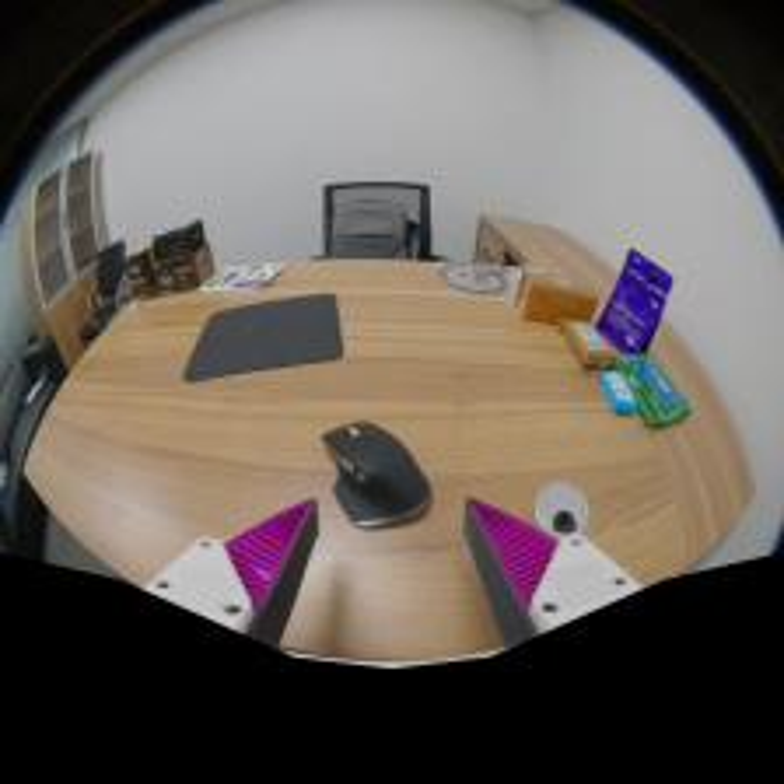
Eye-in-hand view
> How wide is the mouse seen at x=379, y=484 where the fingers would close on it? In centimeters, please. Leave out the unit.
8
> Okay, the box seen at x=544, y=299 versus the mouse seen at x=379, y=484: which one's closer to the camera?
mouse
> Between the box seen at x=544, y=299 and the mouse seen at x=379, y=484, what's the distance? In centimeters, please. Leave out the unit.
44
